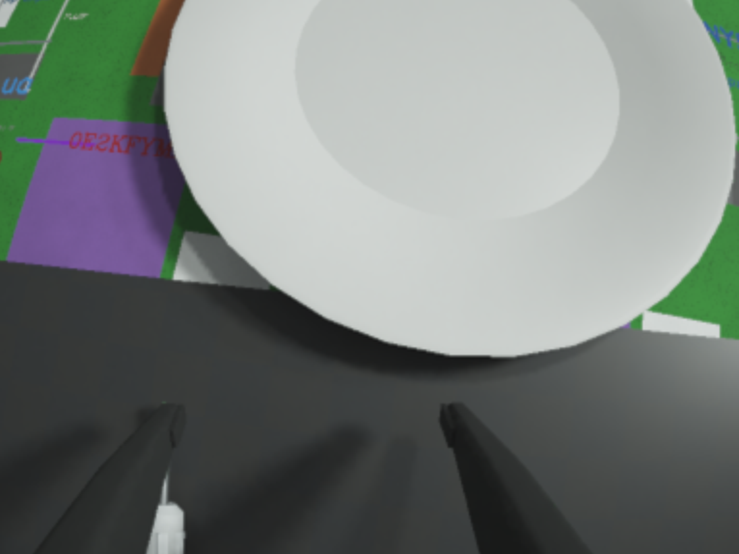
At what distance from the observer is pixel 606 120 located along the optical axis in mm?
232

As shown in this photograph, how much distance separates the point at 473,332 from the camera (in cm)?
19.6

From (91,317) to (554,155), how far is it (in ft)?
0.684

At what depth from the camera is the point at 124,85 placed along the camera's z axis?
0.243 meters

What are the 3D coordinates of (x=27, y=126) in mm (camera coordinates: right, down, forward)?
(-171, -78, 239)

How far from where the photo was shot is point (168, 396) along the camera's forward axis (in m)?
0.207

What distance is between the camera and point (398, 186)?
22.4cm

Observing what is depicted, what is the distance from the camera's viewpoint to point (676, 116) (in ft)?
0.737

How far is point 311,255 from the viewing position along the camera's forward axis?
205mm

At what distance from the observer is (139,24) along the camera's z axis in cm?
25.2

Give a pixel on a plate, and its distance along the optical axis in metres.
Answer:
(452, 112), 0.232 metres

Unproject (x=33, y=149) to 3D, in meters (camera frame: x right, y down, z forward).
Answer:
(-0.163, -0.064, 0.235)
